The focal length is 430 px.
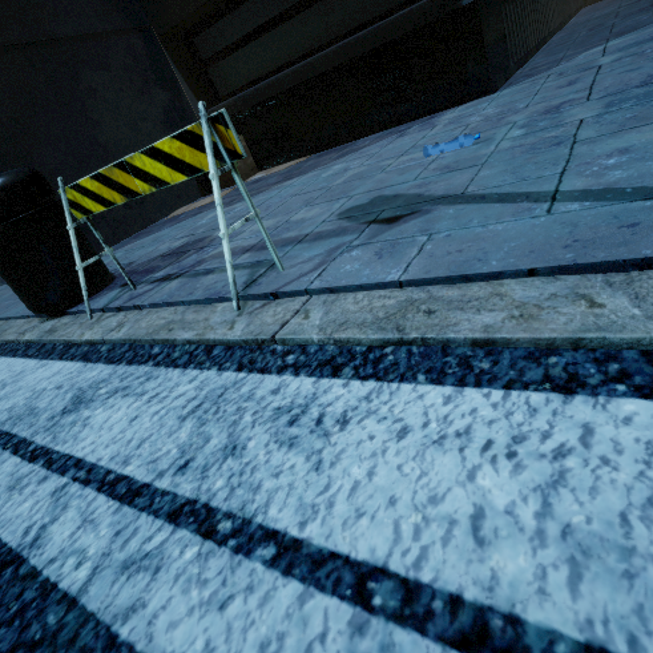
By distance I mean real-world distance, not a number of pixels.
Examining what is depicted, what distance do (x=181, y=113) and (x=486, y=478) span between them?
659 centimetres

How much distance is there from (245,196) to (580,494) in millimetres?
1591

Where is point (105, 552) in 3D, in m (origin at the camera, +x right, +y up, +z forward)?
(-0.48, -0.50, 0.98)

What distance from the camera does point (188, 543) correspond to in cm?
90

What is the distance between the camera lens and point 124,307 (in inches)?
101

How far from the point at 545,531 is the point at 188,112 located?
678 centimetres

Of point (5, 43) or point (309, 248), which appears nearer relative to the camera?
point (309, 248)

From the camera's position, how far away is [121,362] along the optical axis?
2021 mm

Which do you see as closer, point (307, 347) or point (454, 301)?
point (454, 301)

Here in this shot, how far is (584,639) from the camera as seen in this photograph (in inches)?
20.4

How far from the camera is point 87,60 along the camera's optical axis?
5.01m

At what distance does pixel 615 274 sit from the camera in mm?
1044

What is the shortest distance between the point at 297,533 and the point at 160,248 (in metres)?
3.49

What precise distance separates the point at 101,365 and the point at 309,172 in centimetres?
296

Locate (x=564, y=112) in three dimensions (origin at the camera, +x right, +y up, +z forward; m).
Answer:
(1.42, 1.28, 2.44)

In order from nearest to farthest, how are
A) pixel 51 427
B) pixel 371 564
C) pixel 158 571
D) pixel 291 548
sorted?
pixel 371 564
pixel 291 548
pixel 158 571
pixel 51 427

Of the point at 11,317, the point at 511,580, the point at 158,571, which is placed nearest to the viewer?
the point at 511,580

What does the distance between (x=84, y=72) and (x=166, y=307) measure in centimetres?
440

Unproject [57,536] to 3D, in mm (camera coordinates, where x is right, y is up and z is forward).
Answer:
(-656, -512, 1090)

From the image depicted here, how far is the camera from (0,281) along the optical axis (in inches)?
242

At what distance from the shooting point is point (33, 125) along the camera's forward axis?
4.60 meters

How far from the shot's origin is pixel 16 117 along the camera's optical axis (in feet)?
14.7

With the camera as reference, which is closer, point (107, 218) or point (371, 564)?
point (371, 564)
